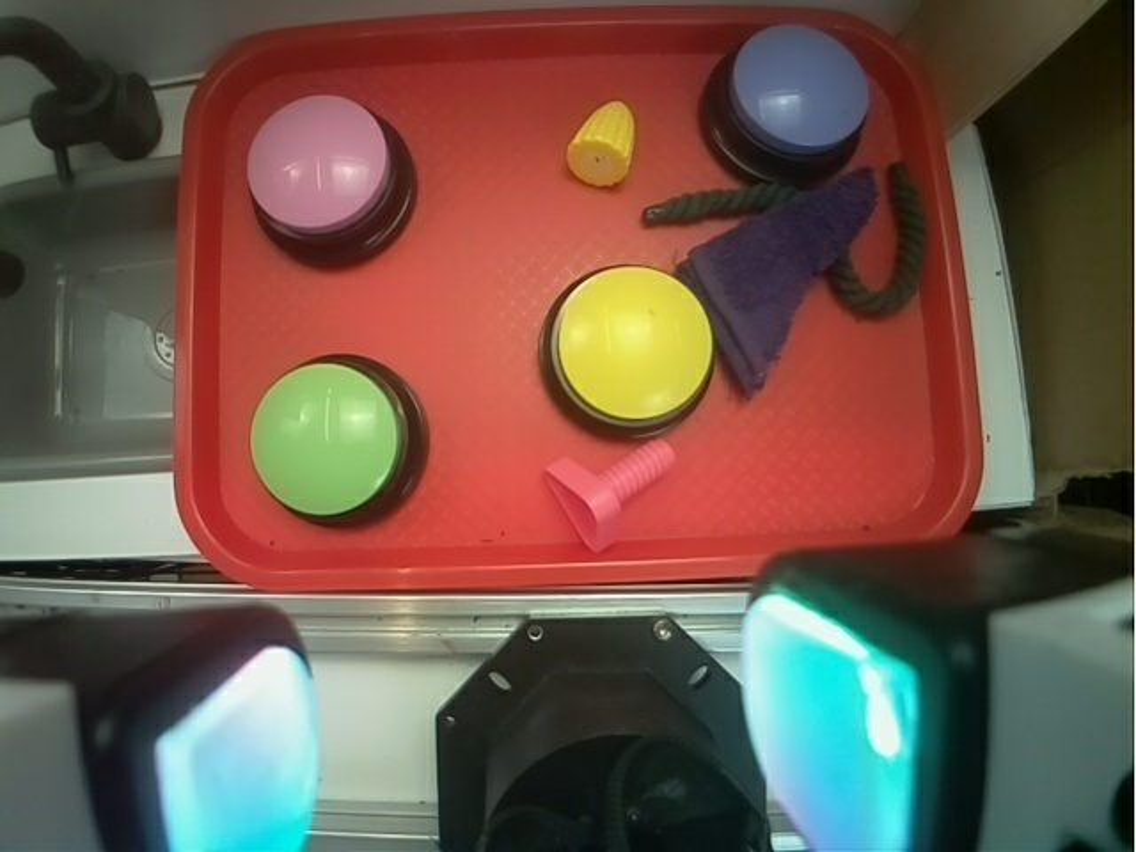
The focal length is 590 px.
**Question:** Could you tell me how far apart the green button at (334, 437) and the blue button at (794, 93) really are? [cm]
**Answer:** roughly 27.8 centimetres

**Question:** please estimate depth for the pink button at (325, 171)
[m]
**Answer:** roughly 0.275 metres

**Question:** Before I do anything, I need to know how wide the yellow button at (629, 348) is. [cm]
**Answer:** roughly 7.6 centimetres

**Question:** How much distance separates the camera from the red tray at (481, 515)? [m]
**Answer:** roughly 0.295 metres

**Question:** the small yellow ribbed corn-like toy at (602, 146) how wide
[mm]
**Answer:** roughly 33 millimetres

